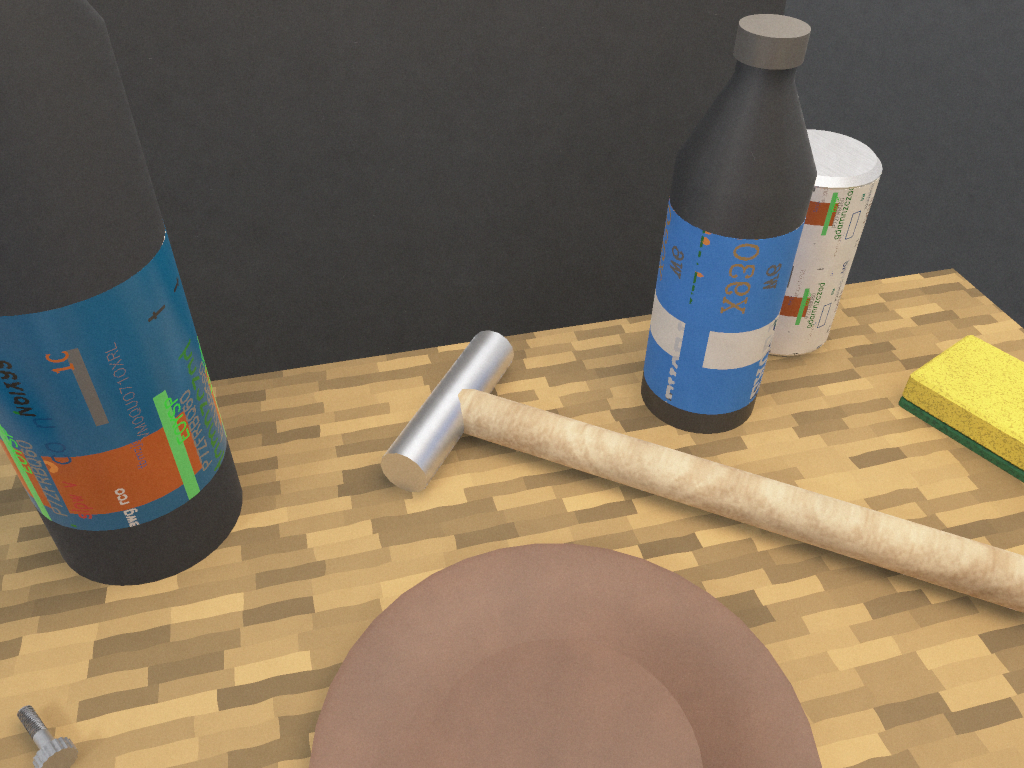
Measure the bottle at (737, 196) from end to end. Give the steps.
True size: about 21.4 cm
Edges: (676, 427), (786, 16)
Size in the image = sqrt((786 - 676)^2 + (427 - 16)^2) = 425 px
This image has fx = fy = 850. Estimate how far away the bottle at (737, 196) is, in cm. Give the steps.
Depth = focal length * true size / size in the image = 850 * 21.4 / 425 = 42.8 cm
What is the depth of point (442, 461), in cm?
44.2
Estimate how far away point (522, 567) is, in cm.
38.5
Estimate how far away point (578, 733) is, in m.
0.339
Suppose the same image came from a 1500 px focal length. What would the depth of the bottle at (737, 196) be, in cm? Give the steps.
Depth = focal length * true size / size in the image = 1500 * 21.4 / 425 = 75.5 cm
